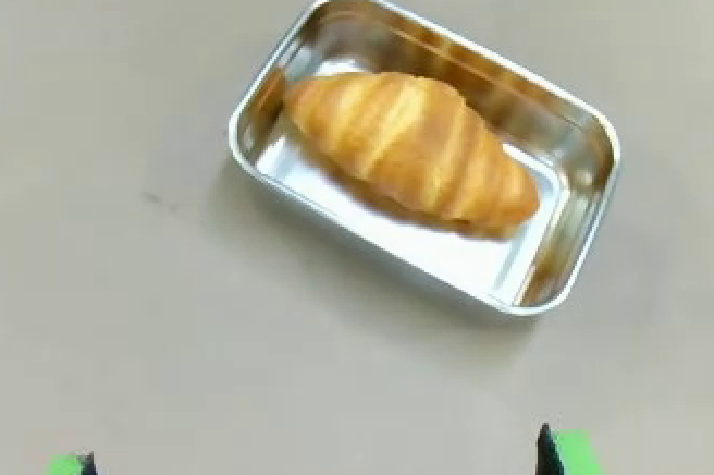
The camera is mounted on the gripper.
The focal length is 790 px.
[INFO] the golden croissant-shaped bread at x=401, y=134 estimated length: 5.6 inches
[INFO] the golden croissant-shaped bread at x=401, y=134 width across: 2.8 inches
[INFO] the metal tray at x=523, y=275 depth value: 16.5 inches
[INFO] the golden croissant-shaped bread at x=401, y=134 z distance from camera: 15.9 inches
